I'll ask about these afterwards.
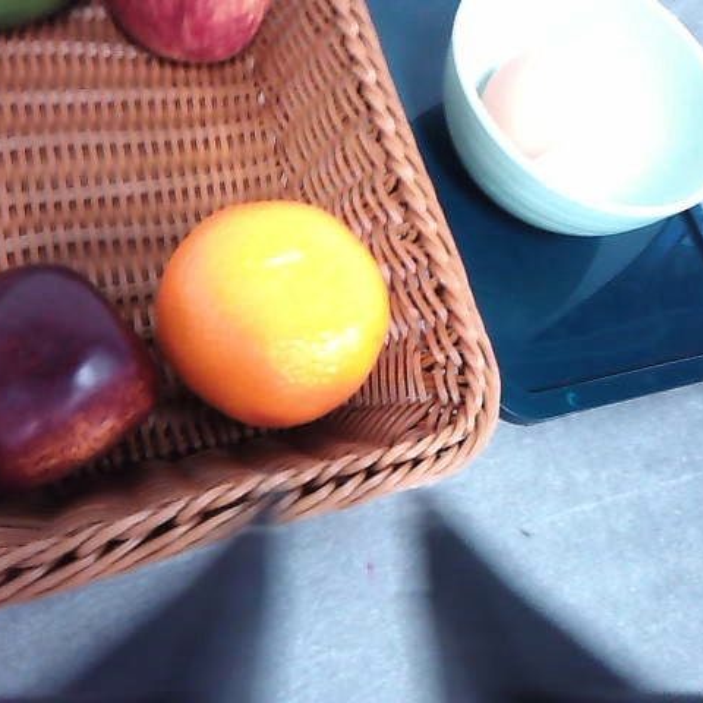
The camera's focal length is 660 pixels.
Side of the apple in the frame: left.
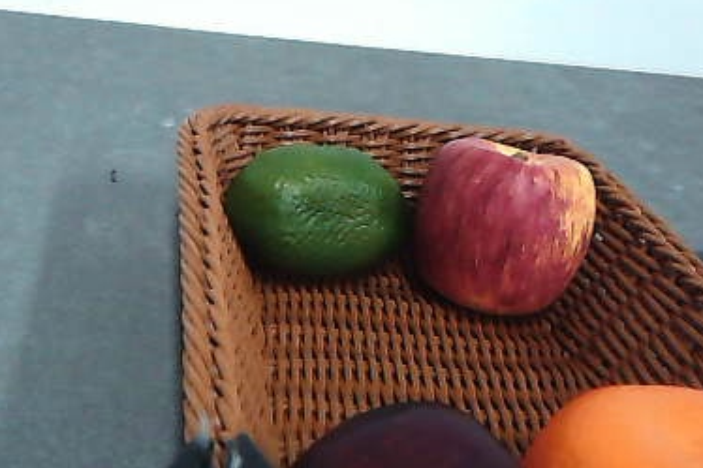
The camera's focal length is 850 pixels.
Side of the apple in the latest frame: right.
